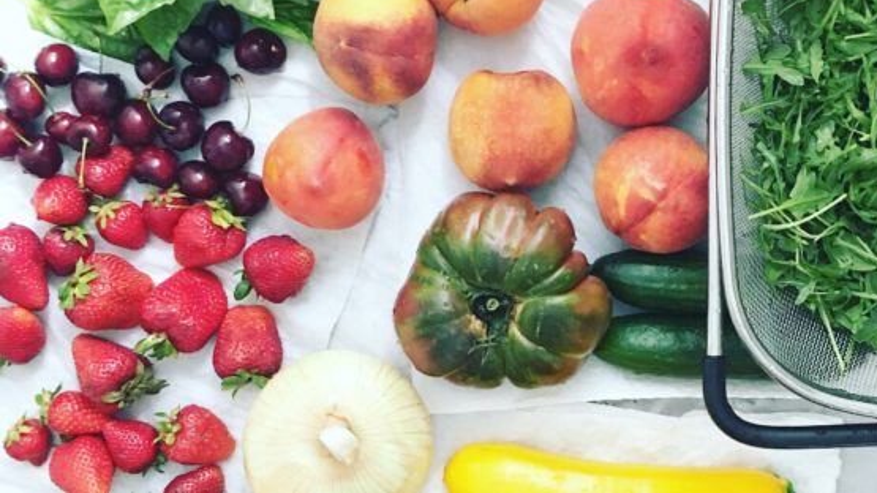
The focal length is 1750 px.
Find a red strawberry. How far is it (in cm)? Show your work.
Location: (105, 293)
Edge pixels: (60, 302), (152, 283)
Size in the image = sqrt((152 - 60)^2 + (302 - 283)^2) = 94 px
Actual size ≈ 4.9 cm
Distance = focal length * actual size / size in the image = 1750 * 4.9 / 94 = 91.2 cm
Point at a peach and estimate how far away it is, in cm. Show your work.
Location: (640, 56)
Edge pixels: (585, 101), (699, 7)
Size in the image = sqrt((699 - 585)^2 + (101 - 7)^2) = 148 px
Actual size ≈ 7.3 cm
Distance = focal length * actual size / size in the image = 1750 * 7.3 / 148 = 86.3 cm
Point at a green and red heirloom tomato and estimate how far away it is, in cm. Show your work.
Location: (500, 296)
Edge pixels: (400, 291), (610, 302)
Size in the image = sqrt((610 - 400)^2 + (302 - 291)^2) = 210 px
Actual size ≈ 10.4 cm
Distance = focal length * actual size / size in the image = 1750 * 10.4 / 210 = 86.7 cm
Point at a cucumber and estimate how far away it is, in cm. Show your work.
Location: (670, 346)
Edge pixels: (602, 337), (762, 370)
Size in the image = sqrt((762 - 602)^2 + (370 - 337)^2) = 163 px
Actual size ≈ 8.2 cm
Distance = focal length * actual size / size in the image = 1750 * 8.2 / 163 = 88.0 cm
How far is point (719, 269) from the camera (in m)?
0.82
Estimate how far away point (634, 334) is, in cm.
88.5
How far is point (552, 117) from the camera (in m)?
0.87
